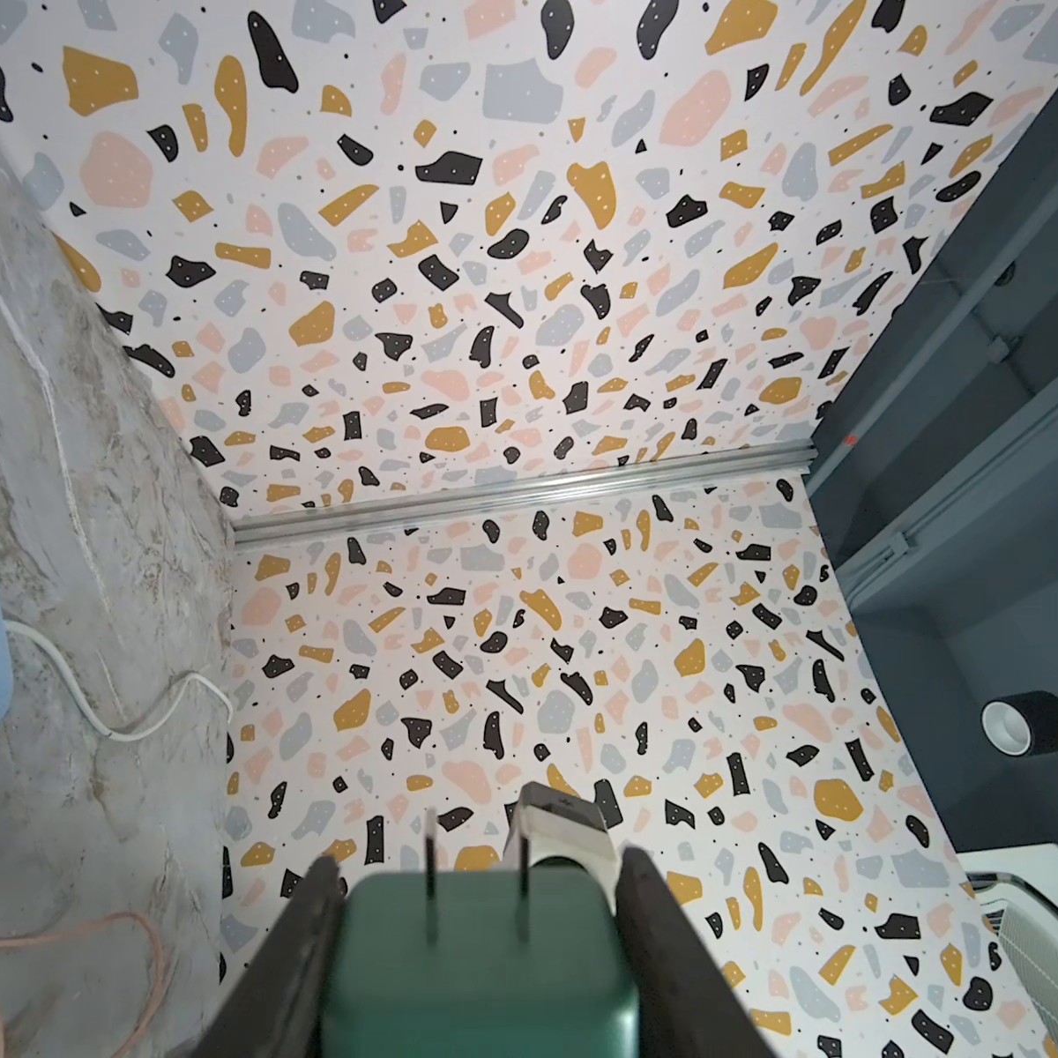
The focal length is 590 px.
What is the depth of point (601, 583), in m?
0.936
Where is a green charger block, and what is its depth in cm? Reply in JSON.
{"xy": [492, 989], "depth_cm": 7.4}
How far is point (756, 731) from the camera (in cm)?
86.2
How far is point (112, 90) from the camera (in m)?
0.441
